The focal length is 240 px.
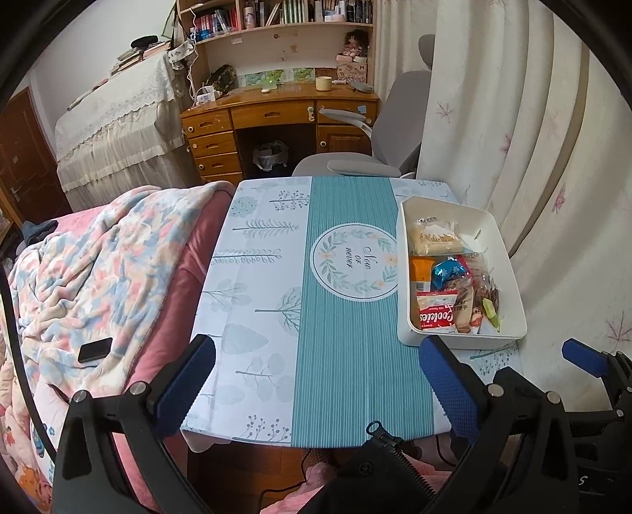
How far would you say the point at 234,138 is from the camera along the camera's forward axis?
50.29 inches

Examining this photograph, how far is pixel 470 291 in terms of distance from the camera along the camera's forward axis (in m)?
0.379

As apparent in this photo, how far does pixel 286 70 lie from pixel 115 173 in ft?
4.745

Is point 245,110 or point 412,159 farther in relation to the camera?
point 245,110

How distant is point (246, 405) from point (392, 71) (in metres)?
1.360

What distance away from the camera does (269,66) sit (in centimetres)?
127.7

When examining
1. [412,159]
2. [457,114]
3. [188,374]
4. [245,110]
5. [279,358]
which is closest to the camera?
[188,374]

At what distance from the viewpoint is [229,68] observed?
1218 millimetres

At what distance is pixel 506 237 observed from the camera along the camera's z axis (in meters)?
0.404

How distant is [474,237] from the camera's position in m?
0.517

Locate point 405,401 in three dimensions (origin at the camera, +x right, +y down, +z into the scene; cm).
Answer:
(14.6, 21.6, 33.6)

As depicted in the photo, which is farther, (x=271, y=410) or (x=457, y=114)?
(x=457, y=114)

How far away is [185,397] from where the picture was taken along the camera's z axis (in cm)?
8.0

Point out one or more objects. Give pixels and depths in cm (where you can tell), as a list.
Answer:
- cup [322,84]: 109.2 cm
- black phone [94,349]
- grey chair [399,131]: 78.2 cm
- wooden desk [276,115]: 116.2 cm
- floral blanket [91,269]

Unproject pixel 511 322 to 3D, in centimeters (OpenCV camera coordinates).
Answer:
(36.6, 10.2, 33.8)

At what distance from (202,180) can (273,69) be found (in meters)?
0.966

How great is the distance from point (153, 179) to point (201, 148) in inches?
16.83

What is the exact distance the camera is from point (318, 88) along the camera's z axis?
1.120 meters
